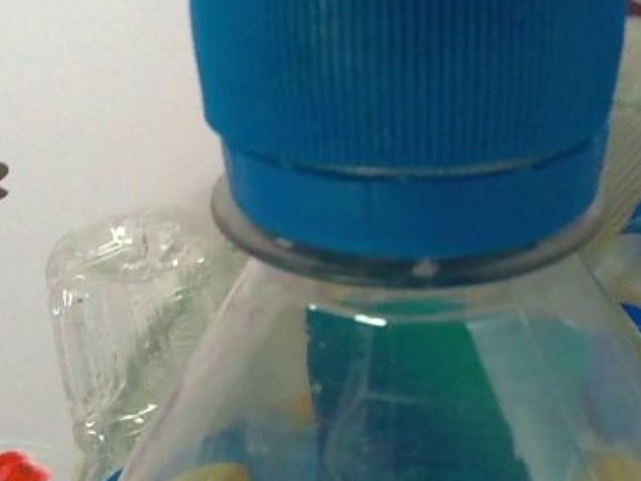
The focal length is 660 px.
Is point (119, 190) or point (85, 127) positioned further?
point (119, 190)

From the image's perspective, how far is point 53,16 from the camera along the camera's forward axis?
31.7 centimetres

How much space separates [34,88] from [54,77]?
0.039ft

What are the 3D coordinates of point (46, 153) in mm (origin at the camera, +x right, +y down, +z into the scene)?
(-143, -46, 359)

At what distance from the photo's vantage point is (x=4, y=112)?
1.122 feet

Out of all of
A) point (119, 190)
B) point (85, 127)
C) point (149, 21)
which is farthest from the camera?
point (119, 190)

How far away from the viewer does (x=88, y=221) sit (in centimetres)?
38.8

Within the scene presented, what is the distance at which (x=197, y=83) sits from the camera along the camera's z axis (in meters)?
0.348

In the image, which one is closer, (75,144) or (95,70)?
(95,70)

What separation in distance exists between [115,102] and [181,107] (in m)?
0.033

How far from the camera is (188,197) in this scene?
386mm

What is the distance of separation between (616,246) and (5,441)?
0.441 metres

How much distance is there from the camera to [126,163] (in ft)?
1.211

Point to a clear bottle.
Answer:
[415,383]

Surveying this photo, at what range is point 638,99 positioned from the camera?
224 millimetres

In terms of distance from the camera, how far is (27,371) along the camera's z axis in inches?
17.65

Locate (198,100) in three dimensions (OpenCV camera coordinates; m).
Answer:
(-0.063, -0.074, 0.353)

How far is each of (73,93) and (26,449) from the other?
0.284m
